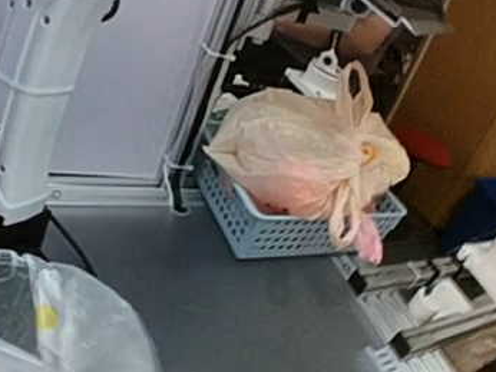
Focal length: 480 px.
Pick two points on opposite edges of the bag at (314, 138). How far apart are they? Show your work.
Physical size ≈ 22.3 cm
Edges: (257, 93), (383, 193)
Size in the image = √((383 - 257)² + (193 - 93)²) = 161 px
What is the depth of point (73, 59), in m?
0.306
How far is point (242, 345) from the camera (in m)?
0.506
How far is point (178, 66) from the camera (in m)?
0.598
